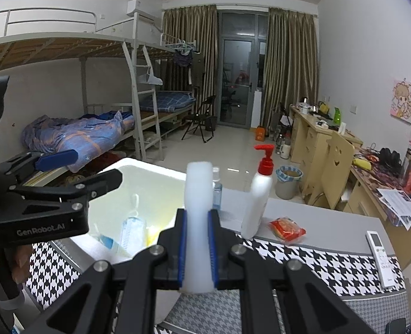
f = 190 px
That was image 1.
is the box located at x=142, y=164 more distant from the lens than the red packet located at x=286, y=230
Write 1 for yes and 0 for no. 0
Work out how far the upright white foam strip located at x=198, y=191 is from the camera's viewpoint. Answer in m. Somewhere near 0.14 meters.
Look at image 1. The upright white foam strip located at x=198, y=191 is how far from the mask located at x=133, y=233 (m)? That's roughly 0.22 meters.
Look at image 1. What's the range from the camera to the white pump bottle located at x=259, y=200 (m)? The depth is 0.32 meters.
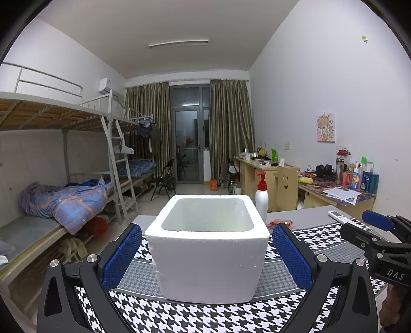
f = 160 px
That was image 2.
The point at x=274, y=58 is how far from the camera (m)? Approximately 2.03 meters.
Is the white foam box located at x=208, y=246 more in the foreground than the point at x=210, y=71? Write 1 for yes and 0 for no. 1
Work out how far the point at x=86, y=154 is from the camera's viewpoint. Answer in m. Around 2.30 meters.
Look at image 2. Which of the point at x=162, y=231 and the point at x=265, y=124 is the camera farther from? The point at x=265, y=124, it's more distant.
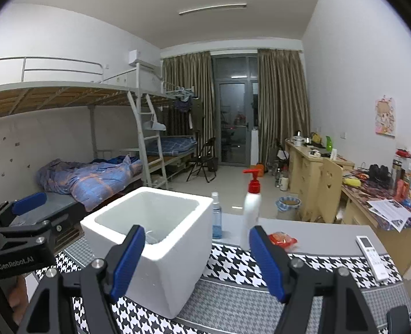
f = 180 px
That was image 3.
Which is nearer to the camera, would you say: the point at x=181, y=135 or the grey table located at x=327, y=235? The grey table located at x=327, y=235, I think.
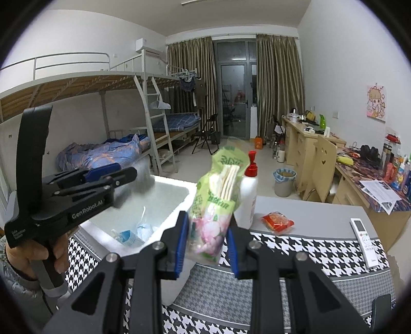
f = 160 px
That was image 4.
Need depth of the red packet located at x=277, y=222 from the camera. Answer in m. The camera is 0.36 meters from the red packet located at x=277, y=222.
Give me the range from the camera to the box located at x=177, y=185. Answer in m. Roughly 0.27 meters from the viewpoint.
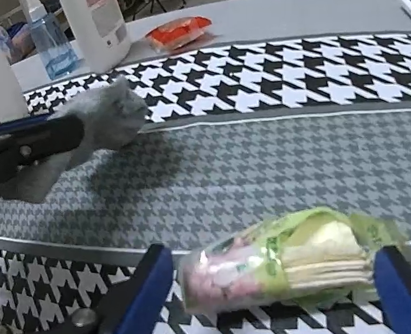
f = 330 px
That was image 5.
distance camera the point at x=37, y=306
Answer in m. The point at x=37, y=306 sits about 0.17 meters away.
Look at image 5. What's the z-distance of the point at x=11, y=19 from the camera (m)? 1.87 meters, roughly.
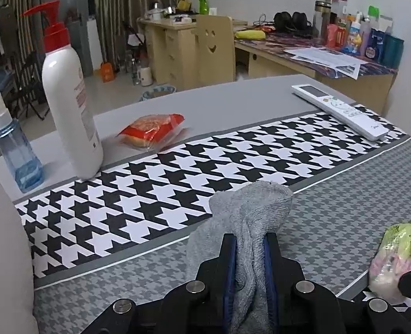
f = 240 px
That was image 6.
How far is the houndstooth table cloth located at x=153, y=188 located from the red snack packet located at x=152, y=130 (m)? Somewhere around 0.08 meters.
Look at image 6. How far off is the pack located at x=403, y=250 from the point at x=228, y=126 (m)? They're about 0.26 meters apart.
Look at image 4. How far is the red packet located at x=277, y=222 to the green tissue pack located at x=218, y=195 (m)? 0.32 meters or so.
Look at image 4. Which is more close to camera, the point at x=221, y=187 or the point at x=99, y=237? It's the point at x=221, y=187.
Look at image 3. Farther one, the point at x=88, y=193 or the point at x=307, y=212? The point at x=307, y=212 is deeper.
